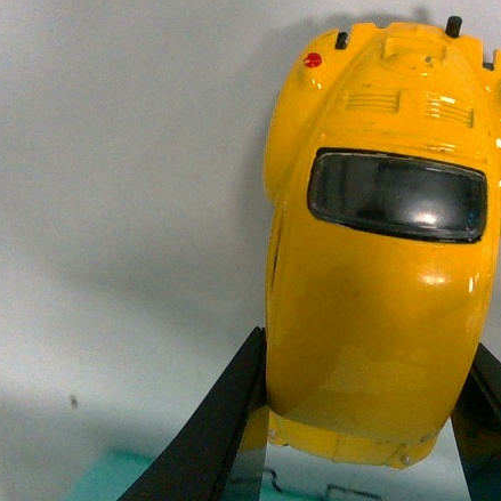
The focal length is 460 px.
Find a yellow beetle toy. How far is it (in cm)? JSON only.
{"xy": [389, 249], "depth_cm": 6.7}
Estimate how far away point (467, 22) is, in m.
0.084
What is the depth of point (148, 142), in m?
0.111
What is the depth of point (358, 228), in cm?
6.8
